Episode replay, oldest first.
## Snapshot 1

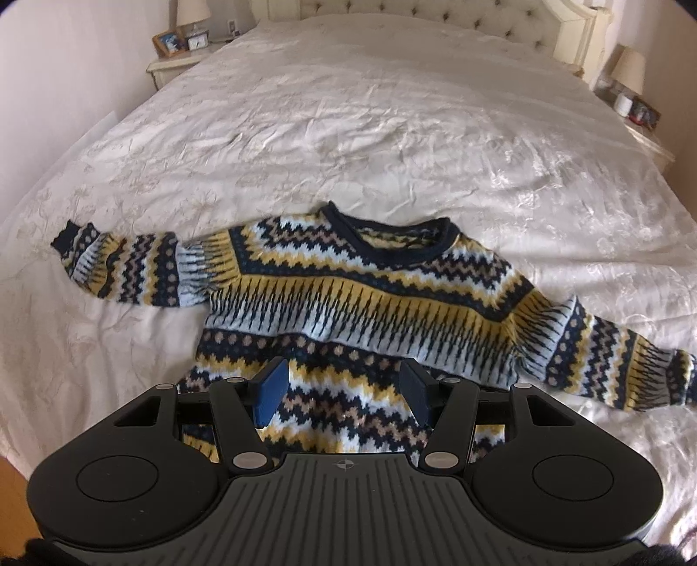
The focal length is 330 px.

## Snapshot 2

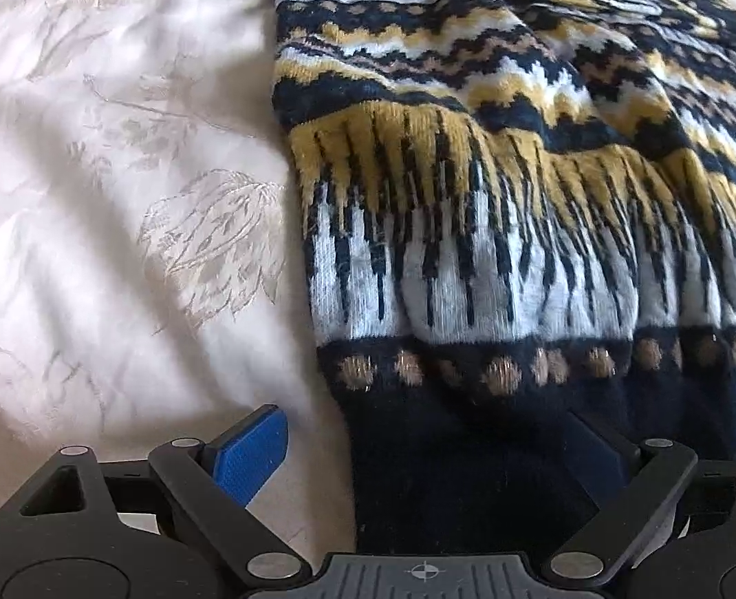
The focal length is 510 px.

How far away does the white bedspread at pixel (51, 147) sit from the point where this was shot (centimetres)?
17.9
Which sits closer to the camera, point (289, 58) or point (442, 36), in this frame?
point (289, 58)
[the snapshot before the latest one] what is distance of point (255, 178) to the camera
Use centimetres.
51.0
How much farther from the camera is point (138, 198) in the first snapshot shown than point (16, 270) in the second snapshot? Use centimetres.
33.5
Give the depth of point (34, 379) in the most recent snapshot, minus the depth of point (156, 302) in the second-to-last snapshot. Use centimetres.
-23.7
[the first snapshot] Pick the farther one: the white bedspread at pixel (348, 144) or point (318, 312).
white bedspread at pixel (348, 144)
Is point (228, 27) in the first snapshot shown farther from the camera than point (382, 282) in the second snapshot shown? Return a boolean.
True
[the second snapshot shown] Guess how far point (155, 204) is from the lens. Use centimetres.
16.7
